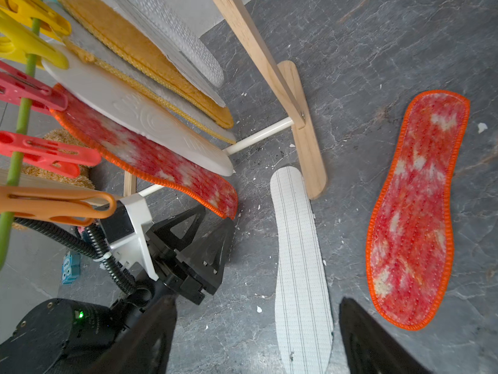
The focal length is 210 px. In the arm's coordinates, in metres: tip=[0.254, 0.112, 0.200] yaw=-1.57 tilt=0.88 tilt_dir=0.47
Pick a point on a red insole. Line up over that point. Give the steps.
Red insole: at (409, 238)
Where the gripper would land: (336, 276)
Error right in the image ≈ 0.081 m
Error up in the image ≈ 0.040 m
Image right, in the arm's axes = (cos(yaw), sin(yaw)) = (cos(-1.57), sin(-1.57)) = (0.001, -1.000)
Image up, in the arm's axes = (-sin(yaw), cos(yaw)) = (1.000, 0.001)
Move = error right × image right + error up × image up = 0.081 × (0.001, -1.000) + 0.040 × (1.000, 0.001) = (0.040, -0.081) m
Goal = tip + move = (0.254, 0.112) + (0.040, -0.081) = (0.294, 0.031) m
Length of the move = √(0.040² + (-0.081)²) = 0.090 m
Already lined up (within 0.02 m)? 0.090 ≥ 0.02, so no
